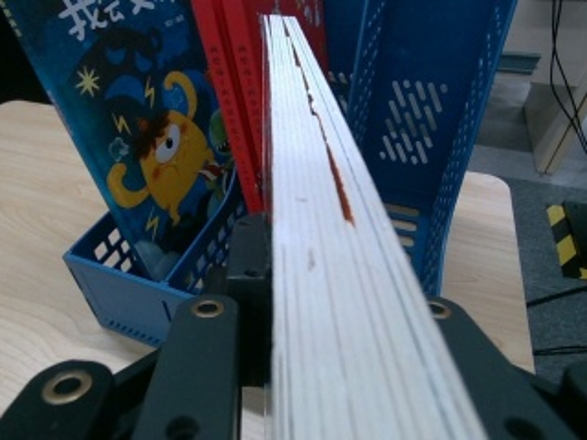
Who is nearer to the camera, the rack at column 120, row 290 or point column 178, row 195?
the rack at column 120, row 290
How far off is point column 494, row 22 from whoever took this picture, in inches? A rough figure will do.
approximately 11in
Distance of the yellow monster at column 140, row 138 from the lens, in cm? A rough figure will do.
approximately 28cm
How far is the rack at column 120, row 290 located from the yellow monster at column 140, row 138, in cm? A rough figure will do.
approximately 11cm
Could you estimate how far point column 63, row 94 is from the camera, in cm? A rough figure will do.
approximately 22cm
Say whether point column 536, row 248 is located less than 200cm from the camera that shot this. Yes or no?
yes
